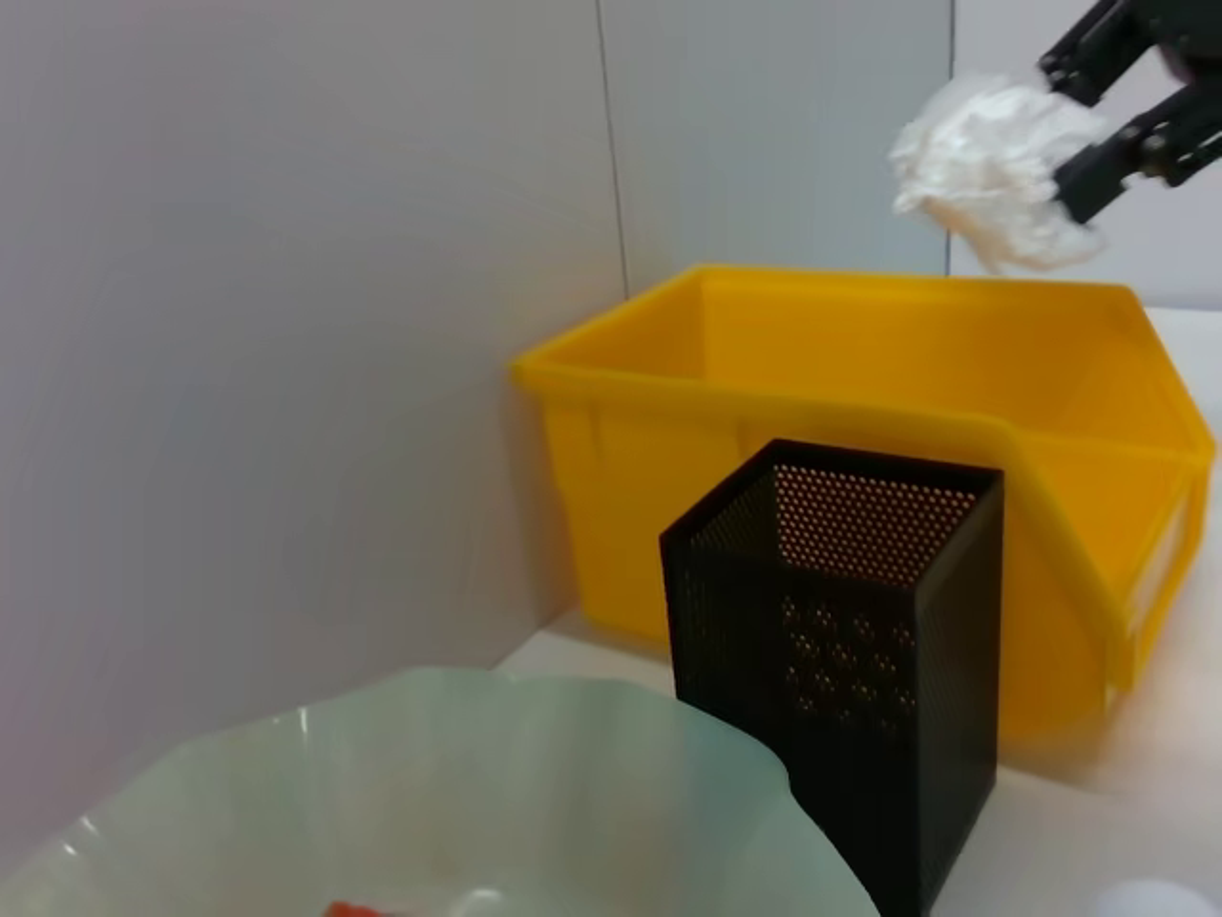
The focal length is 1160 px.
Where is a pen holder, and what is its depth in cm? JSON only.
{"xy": [841, 707], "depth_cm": 30.0}
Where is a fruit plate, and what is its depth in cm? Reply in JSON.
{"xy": [478, 763], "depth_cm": 34.5}
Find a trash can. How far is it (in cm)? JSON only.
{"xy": [841, 381], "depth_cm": 49.7}
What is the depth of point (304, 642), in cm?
37.6
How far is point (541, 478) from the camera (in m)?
0.468
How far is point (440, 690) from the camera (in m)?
0.352
